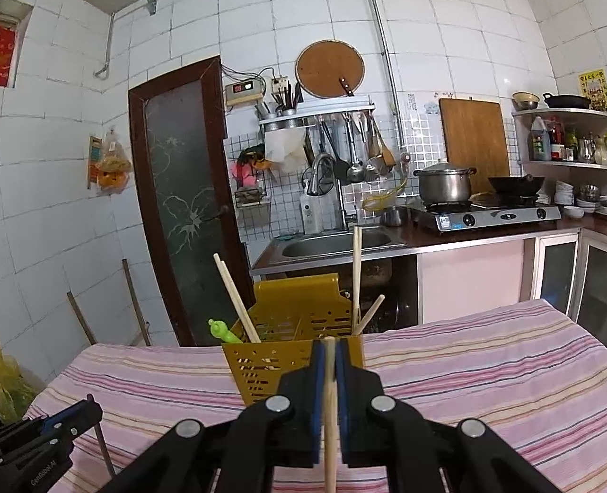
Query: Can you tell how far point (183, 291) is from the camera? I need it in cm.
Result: The camera is 177.0 centimetres from point (183, 291).
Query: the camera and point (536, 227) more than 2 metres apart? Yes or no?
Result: No
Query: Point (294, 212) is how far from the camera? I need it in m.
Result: About 1.580 metres from the camera.
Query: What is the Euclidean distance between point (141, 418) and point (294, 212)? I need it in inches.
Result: 52.6 inches
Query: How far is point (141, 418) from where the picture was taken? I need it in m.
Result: Maybe 0.332 metres.
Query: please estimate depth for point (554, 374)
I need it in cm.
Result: Its depth is about 25.3 centimetres.
